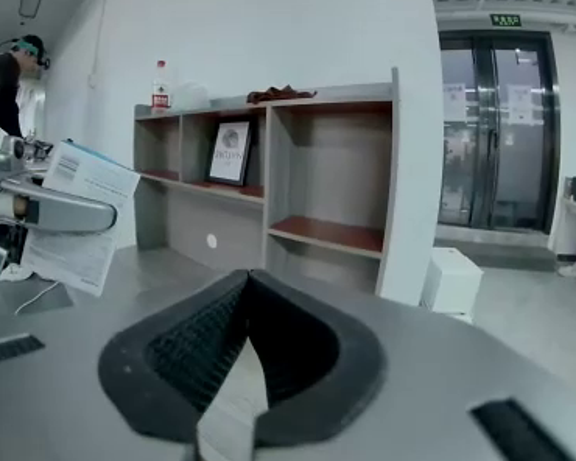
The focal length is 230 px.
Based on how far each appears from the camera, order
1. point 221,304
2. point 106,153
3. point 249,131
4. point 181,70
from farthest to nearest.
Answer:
point 106,153 → point 181,70 → point 249,131 → point 221,304

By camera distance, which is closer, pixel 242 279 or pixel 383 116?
pixel 242 279

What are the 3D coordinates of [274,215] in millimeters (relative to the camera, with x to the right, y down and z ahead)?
(-31, -35, 571)

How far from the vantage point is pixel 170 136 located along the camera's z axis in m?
0.808

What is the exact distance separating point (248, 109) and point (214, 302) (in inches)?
20.88

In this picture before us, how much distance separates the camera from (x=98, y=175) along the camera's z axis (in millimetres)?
159

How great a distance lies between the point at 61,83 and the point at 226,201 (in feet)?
9.860

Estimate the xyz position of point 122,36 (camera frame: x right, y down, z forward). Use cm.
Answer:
(-97.6, -110.1, 84.9)

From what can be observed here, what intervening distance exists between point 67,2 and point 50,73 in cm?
149.3

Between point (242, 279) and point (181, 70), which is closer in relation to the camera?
point (242, 279)

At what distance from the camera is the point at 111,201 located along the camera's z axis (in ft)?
0.563

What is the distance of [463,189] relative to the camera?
8.748 ft

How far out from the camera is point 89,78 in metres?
1.134

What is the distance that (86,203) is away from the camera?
151 millimetres

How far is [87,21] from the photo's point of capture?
106.2cm

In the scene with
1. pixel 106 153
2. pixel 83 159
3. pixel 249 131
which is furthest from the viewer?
pixel 106 153

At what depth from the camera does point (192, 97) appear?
1.971 feet

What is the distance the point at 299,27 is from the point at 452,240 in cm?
313.5

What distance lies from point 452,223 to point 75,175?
351.2 centimetres

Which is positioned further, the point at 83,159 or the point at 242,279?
the point at 83,159

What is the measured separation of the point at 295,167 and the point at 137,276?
65.8 cm

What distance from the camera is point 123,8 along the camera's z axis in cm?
78.8

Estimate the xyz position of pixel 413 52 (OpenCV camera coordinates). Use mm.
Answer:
(296, -361, 398)
